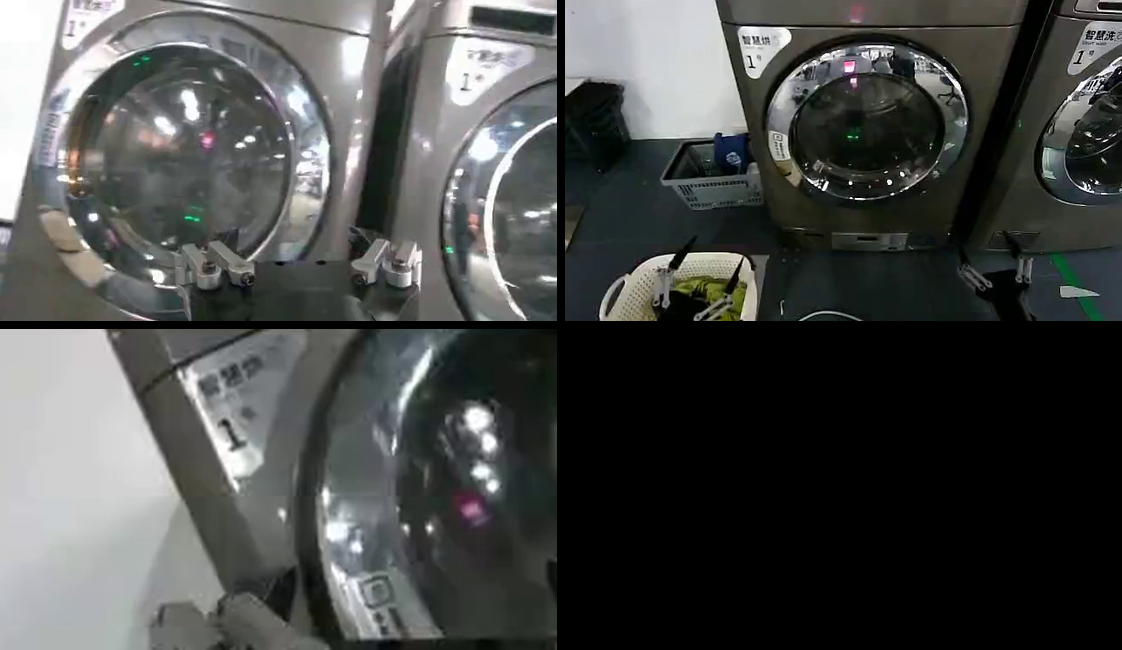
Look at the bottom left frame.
The distance between the camera and point (86, 358) comes out to 134.5 cm.
The camera depth at point (153, 352) is 63.1 cm.
The distance between the lens and point (378, 523) is 55.5 cm.
The camera depth at point (220, 464) is 60.8 cm.
From point (354, 444) to point (153, 352) it is 20.6 cm.
Measured from the camera, point (354, 444) is 57.5 cm away.
Straight-line distance, point (378, 523) to point (220, 464): 15.1 cm.
